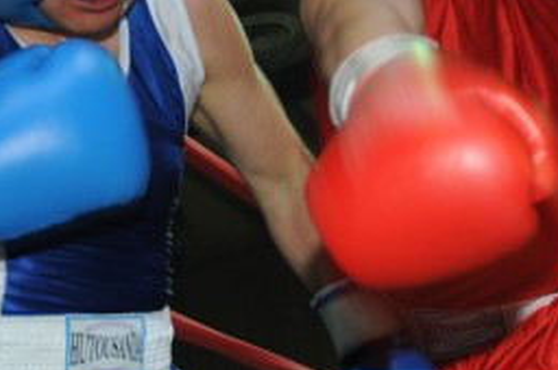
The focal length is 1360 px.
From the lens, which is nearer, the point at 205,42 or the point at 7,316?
the point at 7,316

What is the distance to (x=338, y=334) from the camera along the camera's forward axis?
1792 millimetres

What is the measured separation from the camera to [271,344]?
1273 cm

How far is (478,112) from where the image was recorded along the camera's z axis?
116 cm

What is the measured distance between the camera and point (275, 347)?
12620mm

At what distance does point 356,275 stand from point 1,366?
1.36 ft

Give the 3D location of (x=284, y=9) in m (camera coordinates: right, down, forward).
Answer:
(0.03, -1.02, 7.88)

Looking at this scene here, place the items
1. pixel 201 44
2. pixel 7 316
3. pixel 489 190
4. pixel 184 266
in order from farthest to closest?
pixel 184 266 > pixel 201 44 > pixel 7 316 > pixel 489 190

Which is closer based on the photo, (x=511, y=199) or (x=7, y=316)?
(x=511, y=199)

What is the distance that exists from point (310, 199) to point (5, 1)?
416mm

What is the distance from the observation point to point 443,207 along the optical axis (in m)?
1.12

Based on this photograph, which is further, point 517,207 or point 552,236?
point 552,236

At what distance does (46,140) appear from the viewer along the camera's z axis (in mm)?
1119

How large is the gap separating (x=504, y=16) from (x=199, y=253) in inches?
441

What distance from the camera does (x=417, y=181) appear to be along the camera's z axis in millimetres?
1125

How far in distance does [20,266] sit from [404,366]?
548 millimetres

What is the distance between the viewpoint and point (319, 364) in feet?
41.2

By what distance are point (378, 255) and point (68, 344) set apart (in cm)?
41

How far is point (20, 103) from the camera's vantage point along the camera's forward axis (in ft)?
3.72

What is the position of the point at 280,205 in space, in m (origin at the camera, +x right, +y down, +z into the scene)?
(0.00, 0.03, 1.79)

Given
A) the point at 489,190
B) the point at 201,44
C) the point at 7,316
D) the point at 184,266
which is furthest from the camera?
the point at 184,266

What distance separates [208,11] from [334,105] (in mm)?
304

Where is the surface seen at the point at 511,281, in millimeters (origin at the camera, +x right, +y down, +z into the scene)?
(307, 128, 1831)
